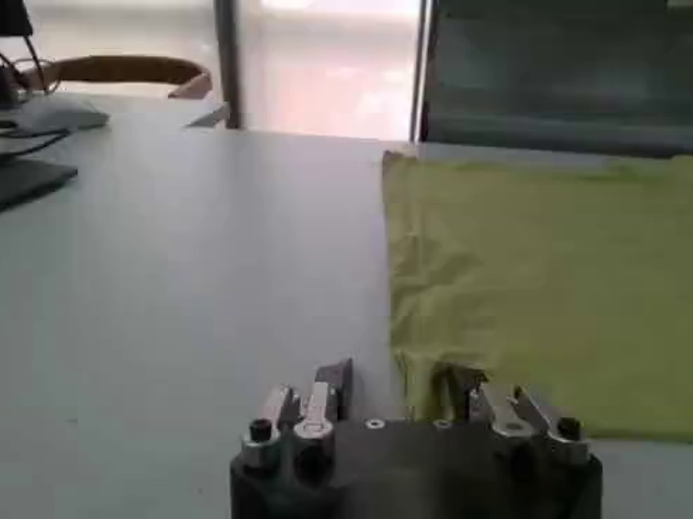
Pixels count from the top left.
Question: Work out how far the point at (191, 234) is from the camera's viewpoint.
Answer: Depth: 364 mm.

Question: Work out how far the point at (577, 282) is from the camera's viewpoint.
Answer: Depth: 307 mm.

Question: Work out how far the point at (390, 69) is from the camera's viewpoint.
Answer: Depth: 1628 mm.

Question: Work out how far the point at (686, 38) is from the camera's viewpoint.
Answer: Depth: 1287 mm.

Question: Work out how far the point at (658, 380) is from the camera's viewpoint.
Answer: Depth: 225 mm.

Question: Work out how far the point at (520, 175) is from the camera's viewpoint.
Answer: Depth: 499 mm.

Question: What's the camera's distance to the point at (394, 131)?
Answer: Its depth is about 1718 mm.

